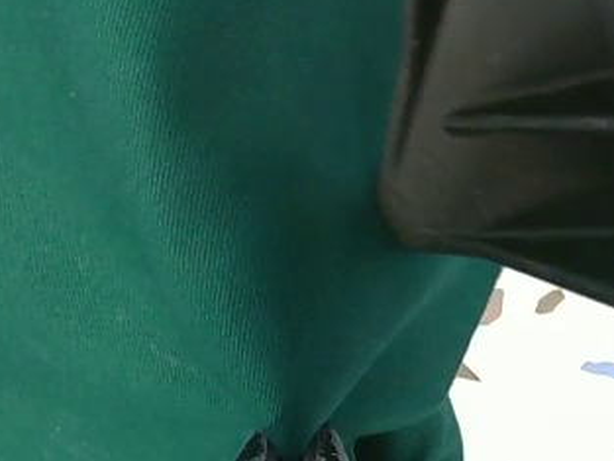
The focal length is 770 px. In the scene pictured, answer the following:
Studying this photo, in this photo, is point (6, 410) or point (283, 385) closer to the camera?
point (283, 385)

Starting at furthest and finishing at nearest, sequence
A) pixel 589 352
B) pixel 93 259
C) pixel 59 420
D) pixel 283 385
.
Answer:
pixel 589 352, pixel 59 420, pixel 93 259, pixel 283 385

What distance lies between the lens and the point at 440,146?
0.402ft

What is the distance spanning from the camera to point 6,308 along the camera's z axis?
0.192m

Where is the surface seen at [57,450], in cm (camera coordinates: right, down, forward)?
(-6.9, 6.1, 21.0)

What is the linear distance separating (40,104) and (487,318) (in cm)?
14.4

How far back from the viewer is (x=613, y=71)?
0.301ft

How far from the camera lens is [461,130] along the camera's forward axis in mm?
117

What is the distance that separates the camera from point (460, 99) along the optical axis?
0.115 metres

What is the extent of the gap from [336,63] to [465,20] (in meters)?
0.045

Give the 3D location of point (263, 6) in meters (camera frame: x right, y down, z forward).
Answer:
(-0.008, -0.041, 0.145)

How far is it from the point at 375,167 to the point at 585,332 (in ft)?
0.403

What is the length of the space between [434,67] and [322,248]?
0.146 ft

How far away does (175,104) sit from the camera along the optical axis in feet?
0.478

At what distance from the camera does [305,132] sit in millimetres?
148

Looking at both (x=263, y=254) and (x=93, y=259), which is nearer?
(x=263, y=254)

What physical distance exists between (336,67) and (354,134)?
0.013m

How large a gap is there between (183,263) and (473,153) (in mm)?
58

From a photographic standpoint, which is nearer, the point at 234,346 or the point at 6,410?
the point at 234,346

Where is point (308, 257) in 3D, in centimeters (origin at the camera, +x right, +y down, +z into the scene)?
(0.0, 0.5, 14.6)

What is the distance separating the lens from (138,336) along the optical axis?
0.185 metres

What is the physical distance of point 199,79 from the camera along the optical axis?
0.146 m

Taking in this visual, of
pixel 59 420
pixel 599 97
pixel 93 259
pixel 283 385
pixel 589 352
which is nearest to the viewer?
pixel 599 97
